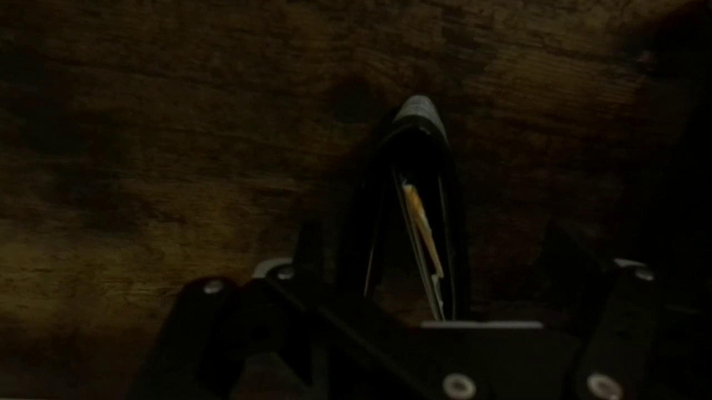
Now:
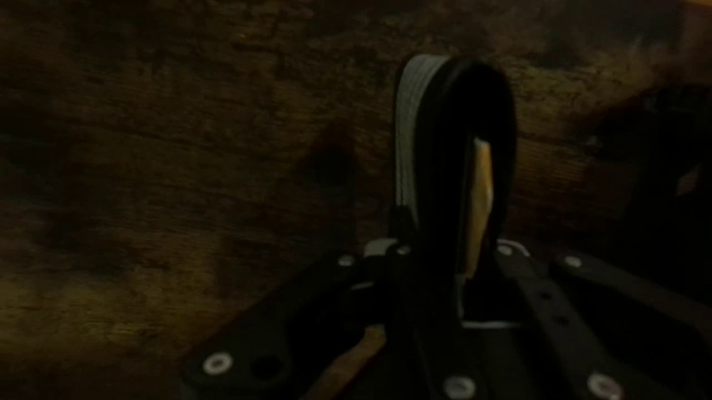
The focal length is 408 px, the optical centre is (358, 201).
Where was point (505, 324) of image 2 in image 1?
on the gripper
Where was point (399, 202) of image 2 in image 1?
moved
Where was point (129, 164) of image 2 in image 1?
[135, 108]
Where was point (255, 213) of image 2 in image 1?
[273, 156]
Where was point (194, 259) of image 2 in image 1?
[211, 210]
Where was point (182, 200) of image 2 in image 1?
[194, 146]
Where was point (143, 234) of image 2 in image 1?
[156, 185]
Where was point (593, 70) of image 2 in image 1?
out of view
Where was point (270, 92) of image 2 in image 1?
[282, 17]
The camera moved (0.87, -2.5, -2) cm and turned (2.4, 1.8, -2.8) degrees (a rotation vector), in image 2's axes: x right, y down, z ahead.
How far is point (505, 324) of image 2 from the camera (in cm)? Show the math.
In image 1: it moves with the camera, so can't triangulate
Depth ≈ 9.8 cm
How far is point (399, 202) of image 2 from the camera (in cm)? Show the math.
In image 1: it moved, so can't triangulate
Depth ≈ 16.4 cm
